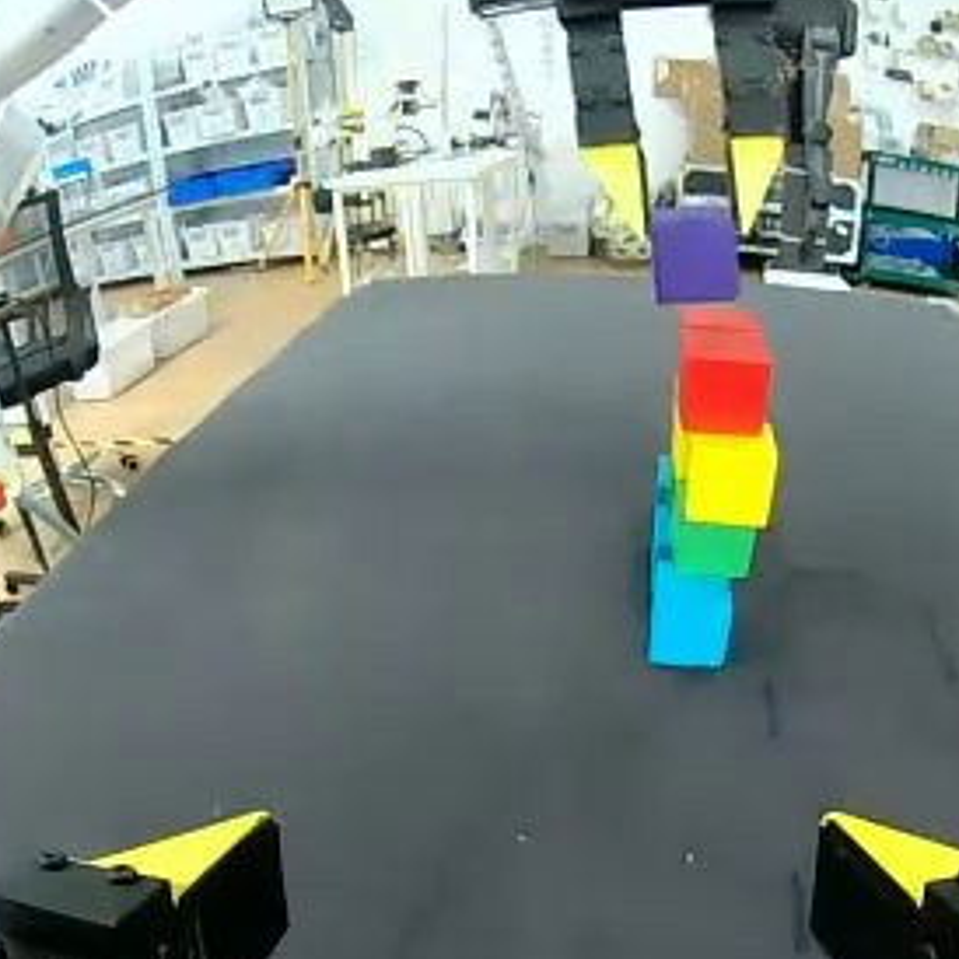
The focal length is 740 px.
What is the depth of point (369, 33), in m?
3.385
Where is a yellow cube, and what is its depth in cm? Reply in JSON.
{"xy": [729, 470], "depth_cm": 25.8}
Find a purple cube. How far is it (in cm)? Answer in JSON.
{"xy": [698, 243], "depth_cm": 23.9}
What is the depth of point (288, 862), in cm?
21.8
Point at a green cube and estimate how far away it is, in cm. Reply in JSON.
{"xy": [719, 554], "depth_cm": 27.3}
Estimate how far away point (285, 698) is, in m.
0.279
